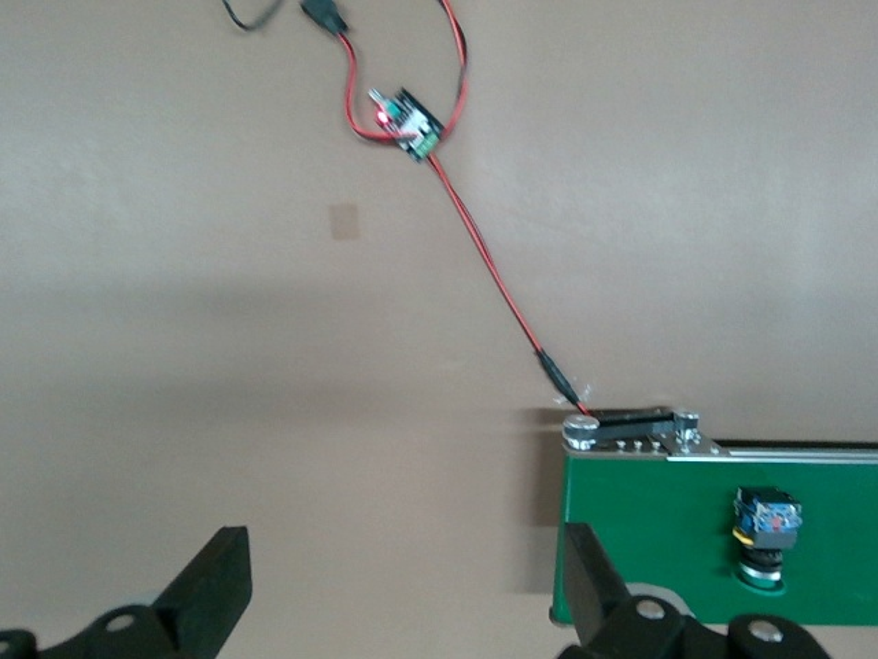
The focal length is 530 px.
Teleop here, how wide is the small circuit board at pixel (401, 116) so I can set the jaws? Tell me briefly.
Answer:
I'd estimate 3.5 centimeters.
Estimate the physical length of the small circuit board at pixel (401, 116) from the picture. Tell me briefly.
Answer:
Around 6.6 centimeters, longest side.
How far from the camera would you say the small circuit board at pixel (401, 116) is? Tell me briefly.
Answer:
About 42.5 centimeters from the camera.
